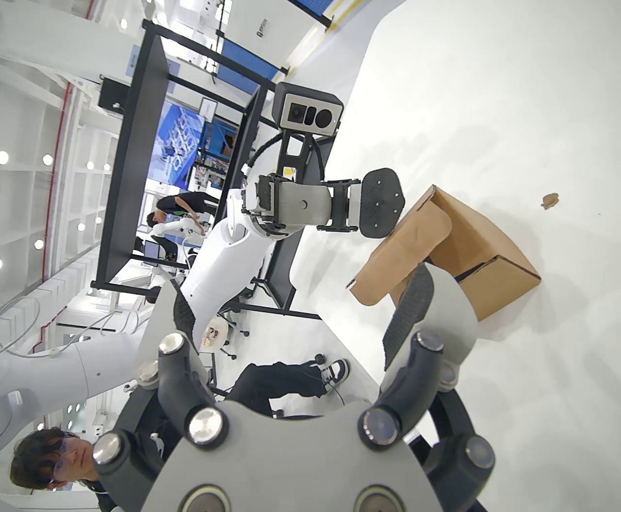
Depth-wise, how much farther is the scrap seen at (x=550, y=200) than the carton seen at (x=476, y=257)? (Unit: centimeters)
2.5 cm

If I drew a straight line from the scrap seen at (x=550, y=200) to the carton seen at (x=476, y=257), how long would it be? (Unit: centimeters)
10.4 cm

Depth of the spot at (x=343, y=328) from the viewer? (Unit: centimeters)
36.1 cm

